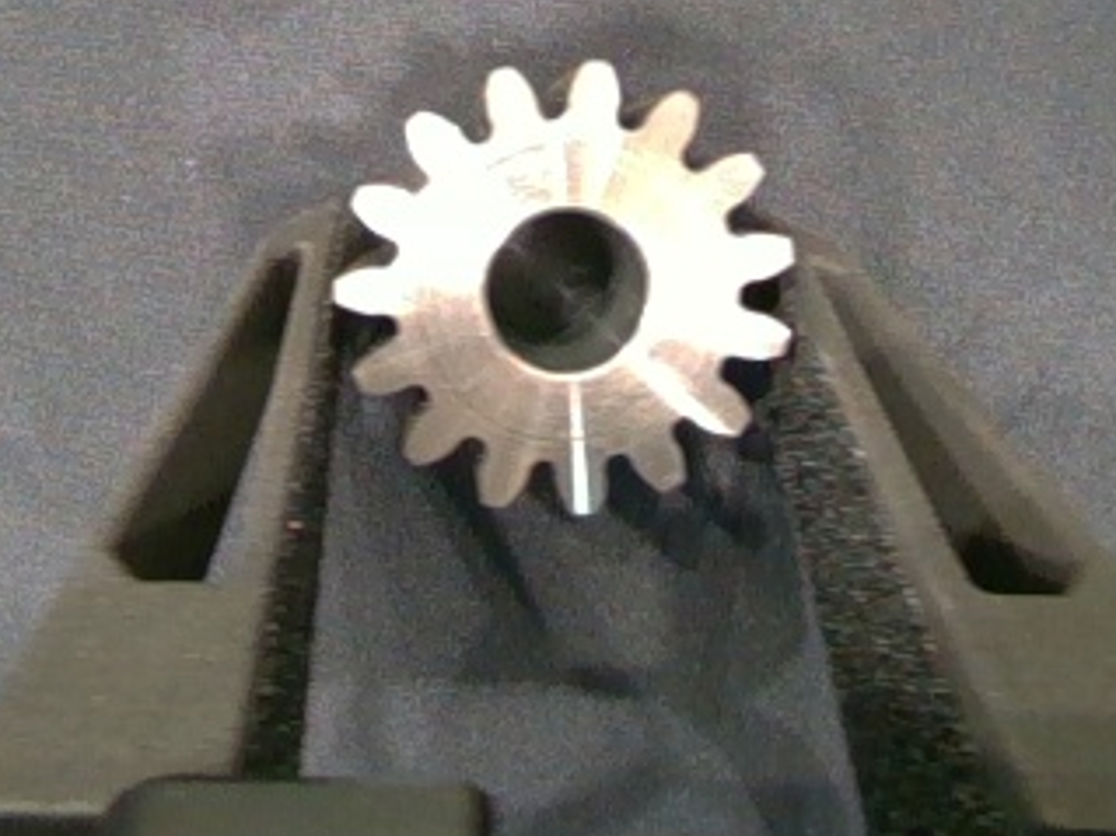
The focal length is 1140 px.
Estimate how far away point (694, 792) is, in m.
0.138
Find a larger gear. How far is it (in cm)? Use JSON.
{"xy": [568, 278], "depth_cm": 12.1}
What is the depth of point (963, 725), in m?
0.071
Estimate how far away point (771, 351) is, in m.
0.109
